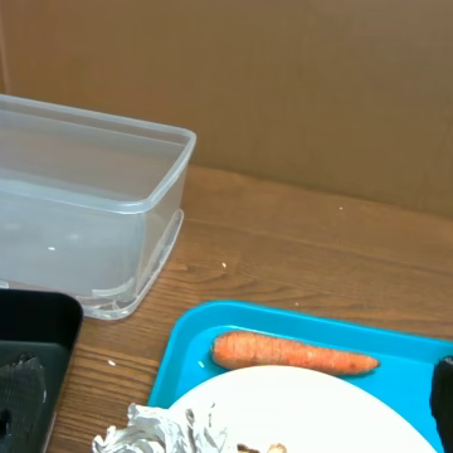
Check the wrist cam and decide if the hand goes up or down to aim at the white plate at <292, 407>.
Down
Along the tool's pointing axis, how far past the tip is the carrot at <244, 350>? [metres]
0.148 metres
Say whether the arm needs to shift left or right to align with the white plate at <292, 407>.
Right
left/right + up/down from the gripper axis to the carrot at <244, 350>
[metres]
0.004 metres right and 0.130 metres down
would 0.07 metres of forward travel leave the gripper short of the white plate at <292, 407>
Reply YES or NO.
YES
